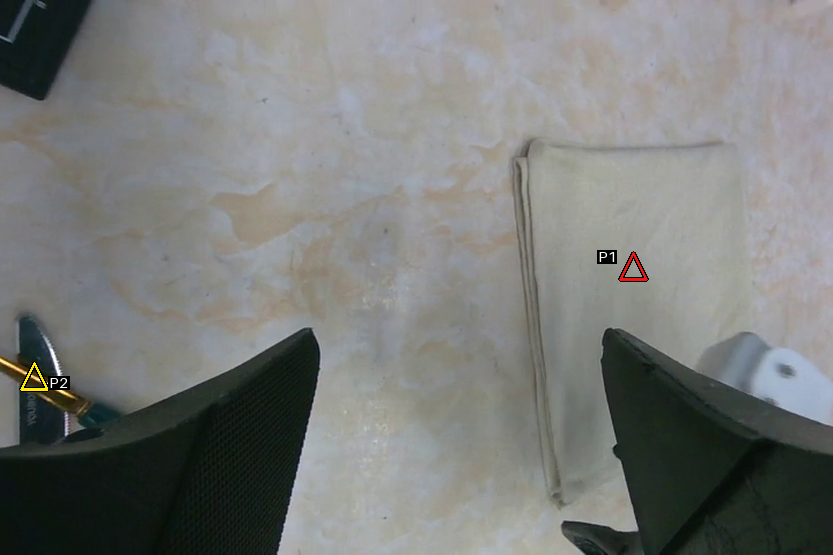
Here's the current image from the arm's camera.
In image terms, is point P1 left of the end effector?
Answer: No
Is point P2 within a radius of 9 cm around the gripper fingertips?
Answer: No
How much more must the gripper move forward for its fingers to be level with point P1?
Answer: Roughly 18.1 cm
